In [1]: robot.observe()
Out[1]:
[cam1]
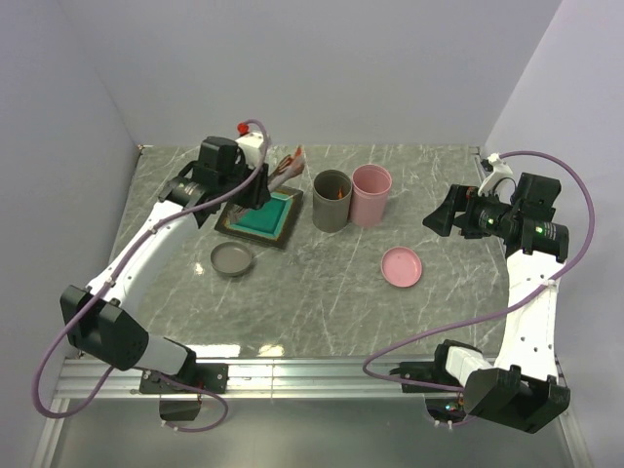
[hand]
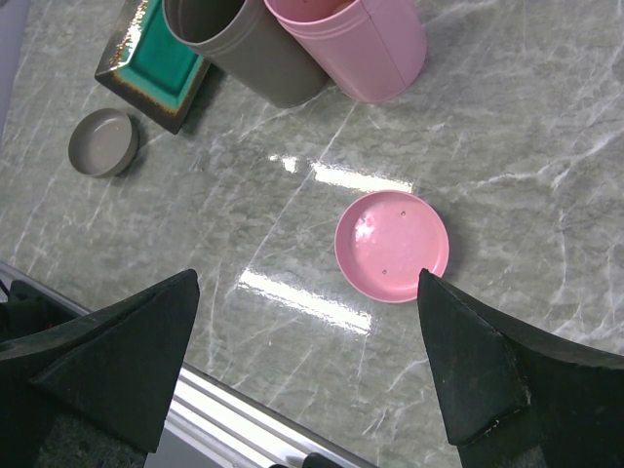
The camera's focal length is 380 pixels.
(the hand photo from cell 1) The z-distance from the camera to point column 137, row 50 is 57.0 centimeters.
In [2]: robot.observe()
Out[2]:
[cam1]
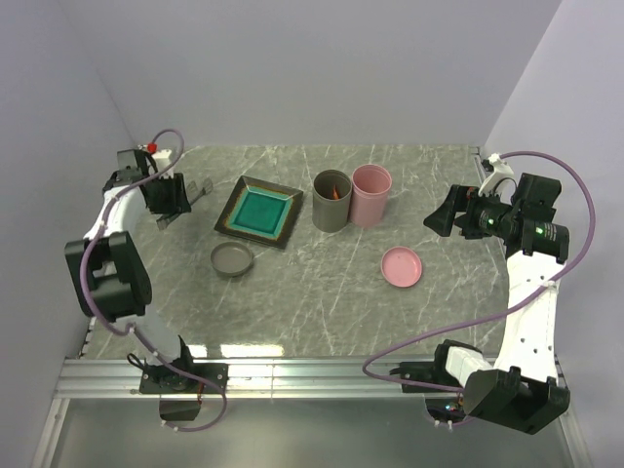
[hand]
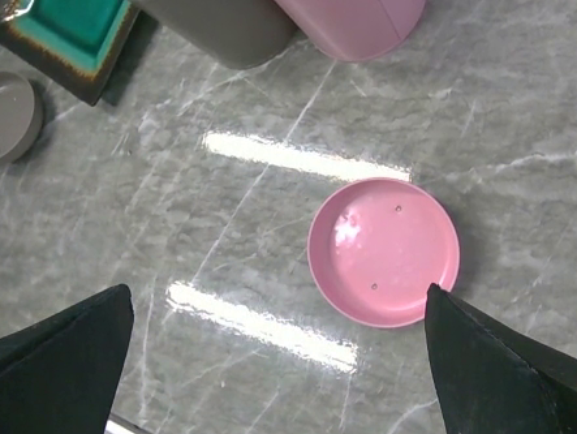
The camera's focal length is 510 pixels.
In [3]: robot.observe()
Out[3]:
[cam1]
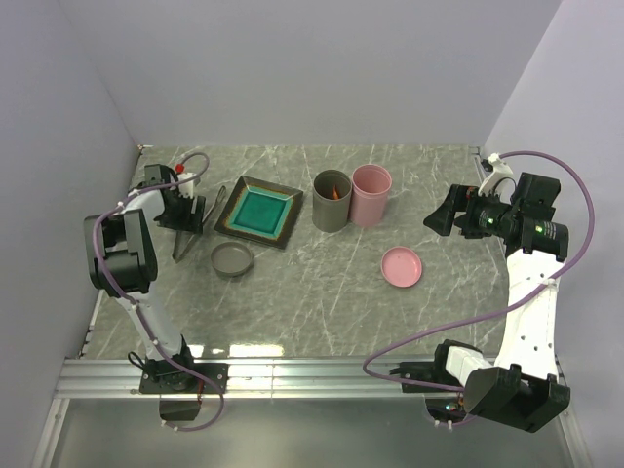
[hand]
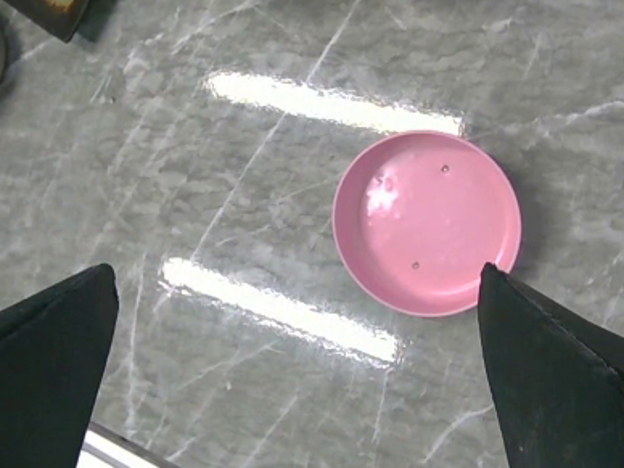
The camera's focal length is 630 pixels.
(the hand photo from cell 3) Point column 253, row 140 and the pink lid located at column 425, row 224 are 14.3 centimeters apart.
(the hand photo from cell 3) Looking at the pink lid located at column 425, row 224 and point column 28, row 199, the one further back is point column 28, row 199.
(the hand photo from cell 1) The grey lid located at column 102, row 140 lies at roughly 58.9 centimeters from the camera.
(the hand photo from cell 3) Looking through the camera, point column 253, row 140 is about 45.6 centimeters away.
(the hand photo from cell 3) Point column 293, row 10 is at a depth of 44.3 centimeters.
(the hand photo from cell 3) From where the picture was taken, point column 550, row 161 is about 37.2 centimeters away.
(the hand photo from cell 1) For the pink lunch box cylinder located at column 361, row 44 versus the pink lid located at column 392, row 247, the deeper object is the pink lid.
